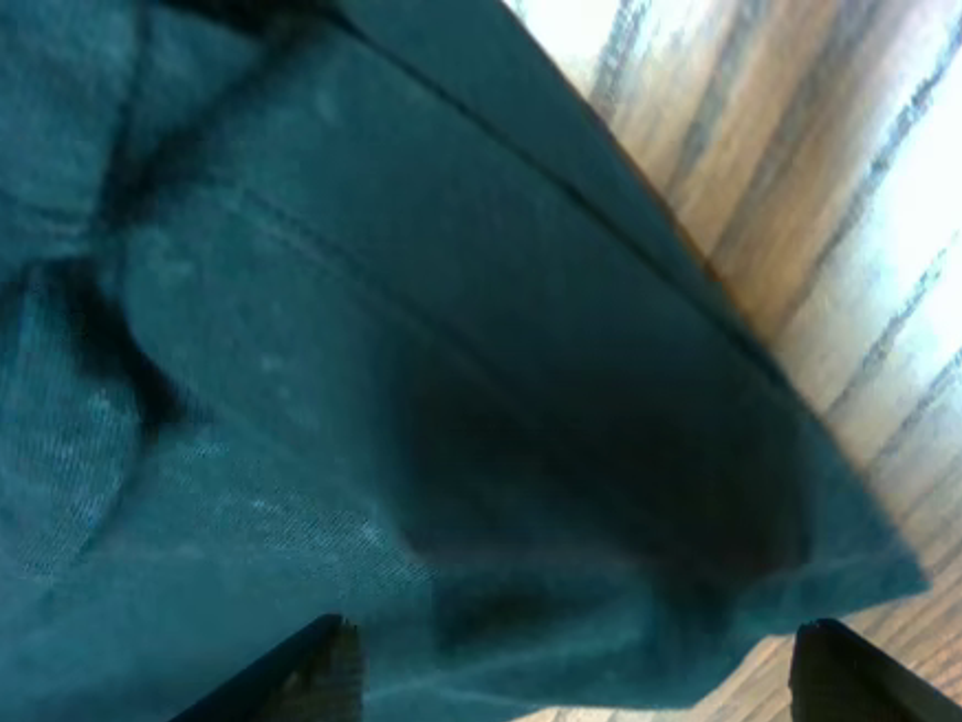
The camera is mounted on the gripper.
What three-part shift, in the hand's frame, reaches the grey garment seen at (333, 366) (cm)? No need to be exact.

3 centimetres left, then 3 centimetres up, then 2 centimetres forward

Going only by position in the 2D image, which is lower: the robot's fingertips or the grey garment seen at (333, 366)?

the robot's fingertips

